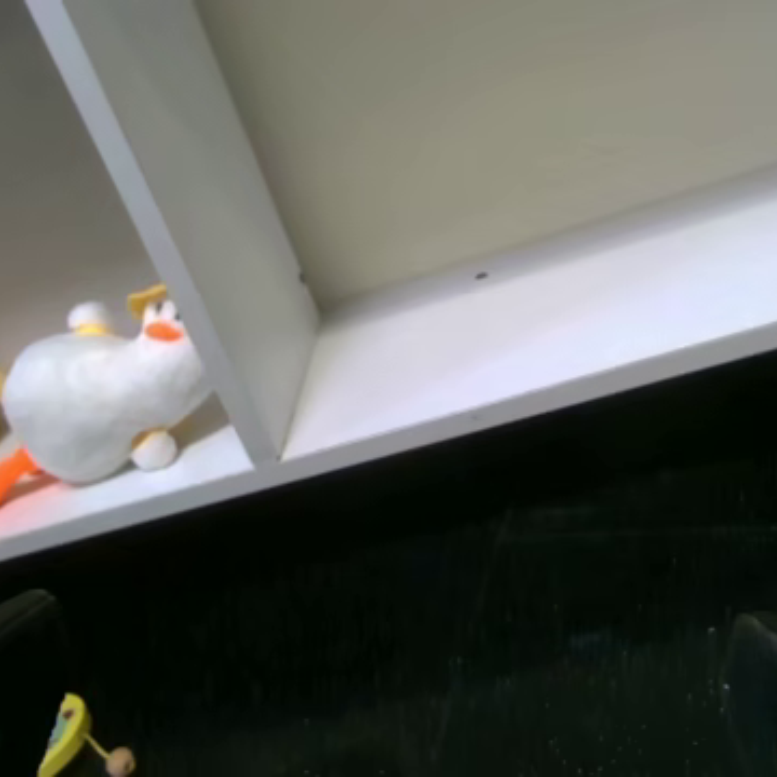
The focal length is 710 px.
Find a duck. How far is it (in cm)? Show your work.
Pixel: (102, 389)
Endpoints: (45, 336), (86, 482)
Size in the image = sqrt((86 - 45)**2 + (482 - 336)**2) = 152 px
Actual size ~ 7.3 cm
Distance from the camera = focal length * actual size / size in the image = 710 * 7.3 / 152 = 34.1 cm
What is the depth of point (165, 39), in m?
0.31
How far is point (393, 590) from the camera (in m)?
0.33
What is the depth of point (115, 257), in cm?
44.0
